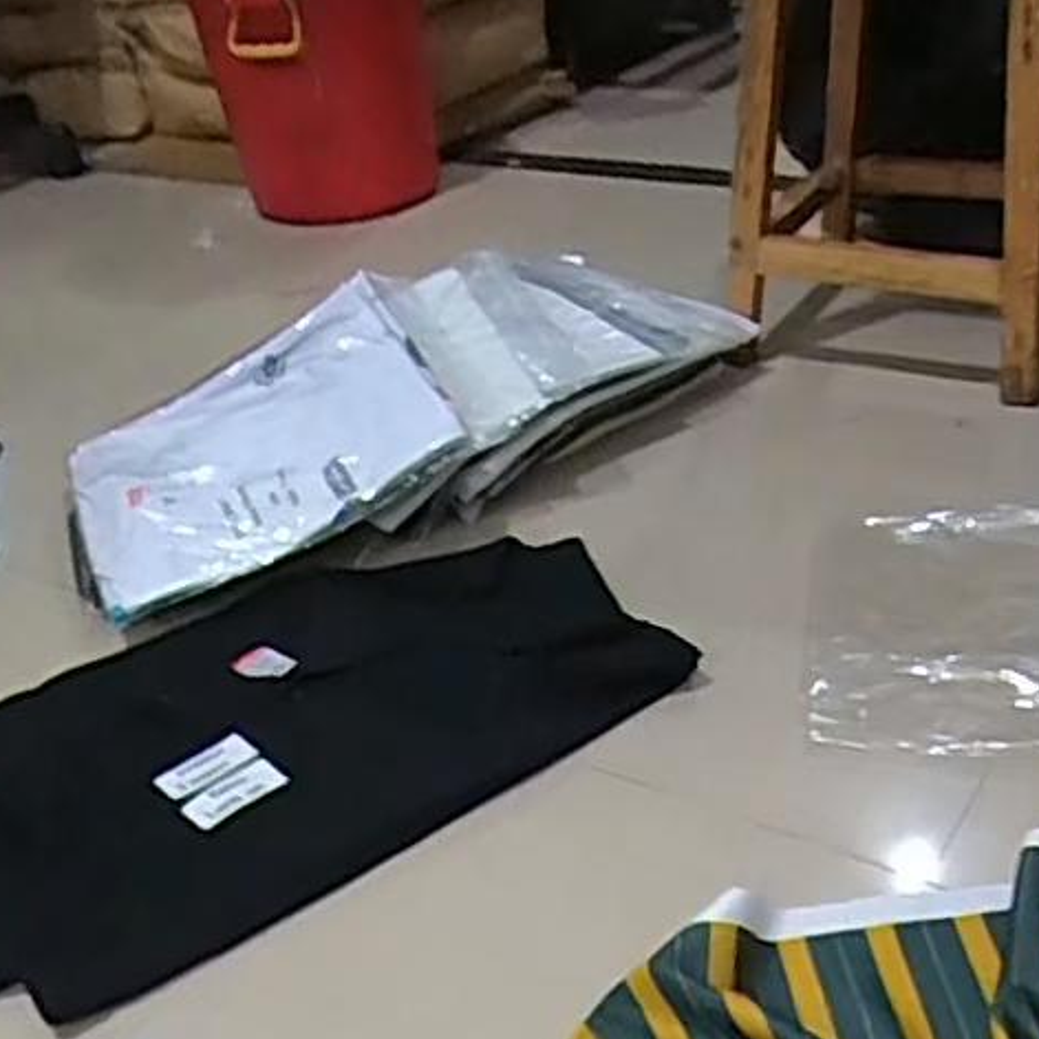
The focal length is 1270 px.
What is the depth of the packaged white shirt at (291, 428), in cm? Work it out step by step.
Endpoints: (81, 575), (423, 365)
Real size ≈ 34.6 cm
Size in the image = √((423 - 81)² + (575 - 365)²) = 401 px
Distance from the camera = focal length × real size / size in the image = 1270 × 34.6 / 401 = 109.6 cm
